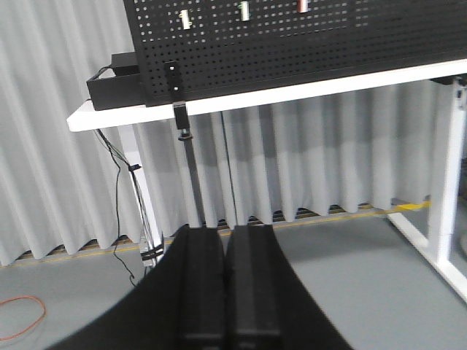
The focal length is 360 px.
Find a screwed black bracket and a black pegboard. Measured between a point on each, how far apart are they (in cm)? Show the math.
Screwed black bracket: at (171, 67), depth ≈ 80.2 cm
Black pegboard: at (226, 55), depth ≈ 80.5 cm
Difference in the image plane ≈ 12.6 cm
Depth difference = 80.5 - 80.2 = 0.3 cm
Total distance = √(difference in the image plane² + depth difference²) = √(12.6² + 0.3²) = 12.6 cm
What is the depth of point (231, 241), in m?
0.108
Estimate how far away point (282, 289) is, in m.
0.085
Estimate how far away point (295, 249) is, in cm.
160.5
